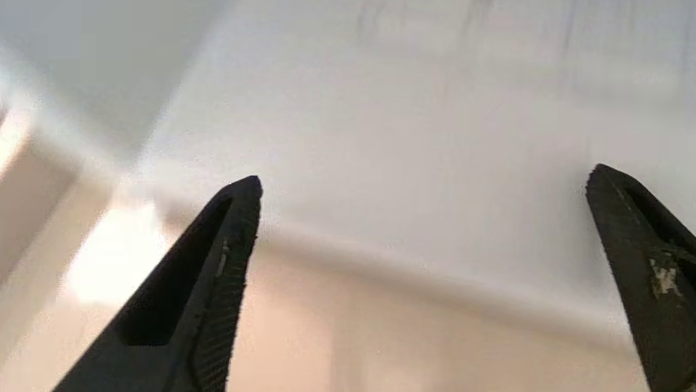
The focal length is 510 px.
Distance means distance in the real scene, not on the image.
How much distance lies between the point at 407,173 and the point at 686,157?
0.072 m

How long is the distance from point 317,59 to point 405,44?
0.088 feet

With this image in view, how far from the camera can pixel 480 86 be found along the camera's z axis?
142mm

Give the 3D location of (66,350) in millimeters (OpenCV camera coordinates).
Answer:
(-104, 57, 193)

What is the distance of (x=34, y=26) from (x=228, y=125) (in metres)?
0.052

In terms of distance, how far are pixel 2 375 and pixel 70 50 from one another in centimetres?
13.4

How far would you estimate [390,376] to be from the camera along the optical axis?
164 millimetres

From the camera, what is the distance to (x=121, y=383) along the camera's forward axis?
2.69 inches

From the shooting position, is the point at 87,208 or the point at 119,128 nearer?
the point at 119,128

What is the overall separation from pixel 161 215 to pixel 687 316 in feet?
0.600

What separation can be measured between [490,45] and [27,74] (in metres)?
0.120

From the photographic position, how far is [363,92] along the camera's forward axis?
149 mm

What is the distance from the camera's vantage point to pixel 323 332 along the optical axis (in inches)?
6.87

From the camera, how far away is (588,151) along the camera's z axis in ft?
0.424

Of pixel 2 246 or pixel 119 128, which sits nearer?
pixel 119 128

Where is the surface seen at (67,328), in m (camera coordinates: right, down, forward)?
(-0.105, 0.050, 0.196)

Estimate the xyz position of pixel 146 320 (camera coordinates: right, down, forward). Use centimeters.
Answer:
(-3.1, 1.9, 8.0)

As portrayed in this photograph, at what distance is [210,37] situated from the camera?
0.545 feet

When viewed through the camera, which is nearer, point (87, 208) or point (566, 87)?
point (566, 87)

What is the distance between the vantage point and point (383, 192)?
0.138m

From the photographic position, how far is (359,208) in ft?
0.456
